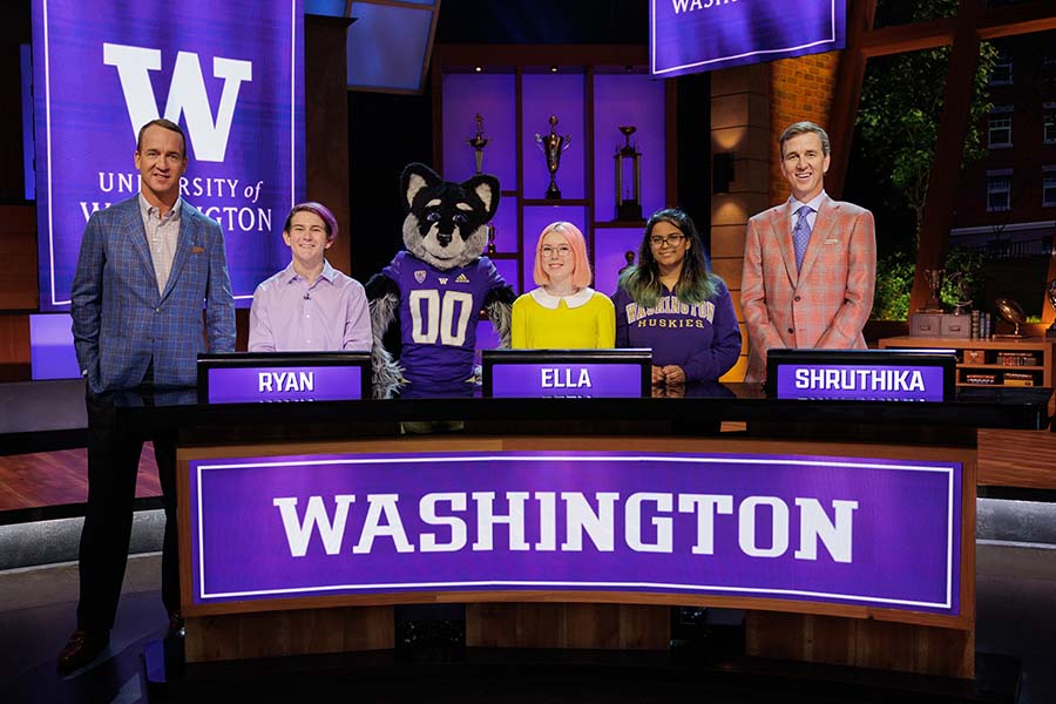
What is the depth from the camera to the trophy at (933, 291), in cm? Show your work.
Opposite edges: (931, 268), (930, 312)
True size parallel to the image plane ≈ 33.2 cm
Size in the image = √((931 − 930)² + (312 − 268)²) = 44 px
Focal length ≈ 990 px
Depth = focal length × true size ÷ size in the image = 990 × 33.2 ÷ 44 = 747.0 cm
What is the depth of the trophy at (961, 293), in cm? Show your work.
Opposite edges: (957, 271), (963, 313)
True size parallel to the image plane ≈ 31.5 cm
Size in the image = √((963 − 957)² + (313 − 271)²) = 42 px
Depth = focal length × true size ÷ size in the image = 990 × 31.5 ÷ 42 = 742.5 cm
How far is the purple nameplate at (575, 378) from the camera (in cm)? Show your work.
Opposite edges: (488, 380), (643, 380)
True size parallel to the image plane ≈ 40.1 cm
Size in the image = 643 − 488 = 155 px
Depth = focal length × true size ÷ size in the image = 990 × 40.1 ÷ 155 = 256.1 cm
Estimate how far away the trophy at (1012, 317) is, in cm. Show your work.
Opposite edges: (996, 299), (1023, 333)
True size parallel to the image plane ≈ 30.7 cm
Size in the image = √((1023 − 996)² + (333 − 299)²) = 43 px
Depth = focal length × true size ÷ size in the image = 990 × 30.7 ÷ 43 = 706.8 cm
